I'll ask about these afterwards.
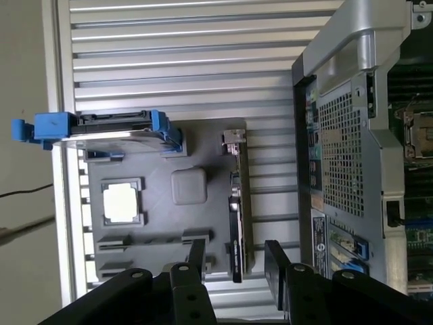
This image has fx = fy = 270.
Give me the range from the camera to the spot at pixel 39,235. 119.6 cm
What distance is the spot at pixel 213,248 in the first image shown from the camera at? 36.3 cm
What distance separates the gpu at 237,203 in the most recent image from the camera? 29.1 cm
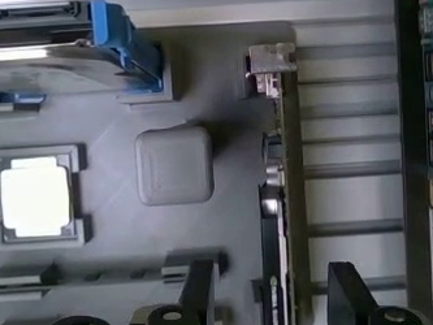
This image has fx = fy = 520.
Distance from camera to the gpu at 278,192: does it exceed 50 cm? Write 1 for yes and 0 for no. 0
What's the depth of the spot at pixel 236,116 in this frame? 33.3 cm
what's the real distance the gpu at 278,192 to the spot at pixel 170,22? 14.2 cm
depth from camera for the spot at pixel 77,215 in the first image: 36.6 cm
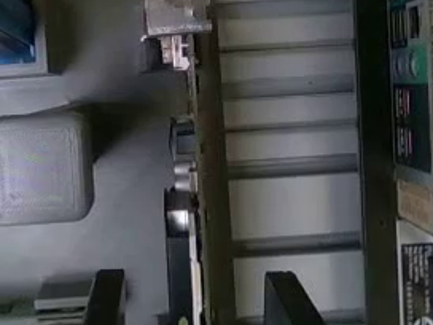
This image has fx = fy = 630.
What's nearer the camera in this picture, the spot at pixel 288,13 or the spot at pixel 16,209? The spot at pixel 16,209
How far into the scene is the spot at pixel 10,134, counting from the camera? 16.3 cm
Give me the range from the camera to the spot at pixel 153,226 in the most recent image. 31.1 cm
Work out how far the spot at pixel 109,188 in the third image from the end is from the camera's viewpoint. 34.5 cm
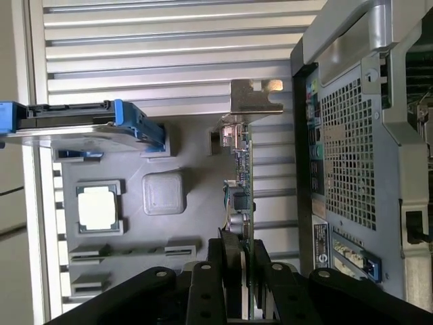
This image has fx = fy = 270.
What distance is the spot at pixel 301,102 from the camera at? 30.2 cm
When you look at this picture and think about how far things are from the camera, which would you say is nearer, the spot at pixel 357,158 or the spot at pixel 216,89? The spot at pixel 357,158
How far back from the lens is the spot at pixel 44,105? 17.4 cm
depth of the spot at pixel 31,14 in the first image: 115.8 cm
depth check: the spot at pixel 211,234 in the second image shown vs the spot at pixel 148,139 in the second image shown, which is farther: The spot at pixel 211,234 in the second image shown
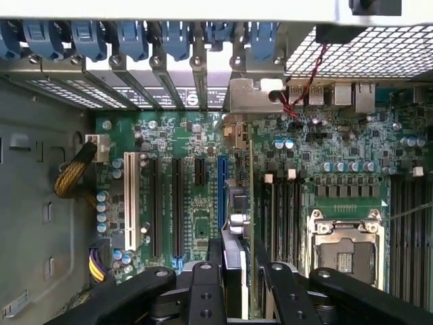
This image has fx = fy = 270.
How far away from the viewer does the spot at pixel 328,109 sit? 23.9 cm
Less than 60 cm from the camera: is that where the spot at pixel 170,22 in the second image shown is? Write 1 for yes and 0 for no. 1
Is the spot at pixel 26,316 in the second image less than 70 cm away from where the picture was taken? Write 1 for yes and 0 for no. 1
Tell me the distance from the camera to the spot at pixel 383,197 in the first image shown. 19.8 cm
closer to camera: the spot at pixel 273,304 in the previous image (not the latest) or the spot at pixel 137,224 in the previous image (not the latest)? The spot at pixel 273,304 in the previous image (not the latest)
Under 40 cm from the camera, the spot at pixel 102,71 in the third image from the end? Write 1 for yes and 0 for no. 1
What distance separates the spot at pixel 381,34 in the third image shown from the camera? 29.5 cm
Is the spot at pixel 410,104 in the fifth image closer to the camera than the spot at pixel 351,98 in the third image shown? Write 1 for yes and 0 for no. 1
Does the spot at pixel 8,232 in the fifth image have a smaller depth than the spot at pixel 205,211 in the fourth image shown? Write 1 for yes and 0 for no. 1
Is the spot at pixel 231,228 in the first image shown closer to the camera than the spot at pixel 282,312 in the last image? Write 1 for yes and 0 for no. 0
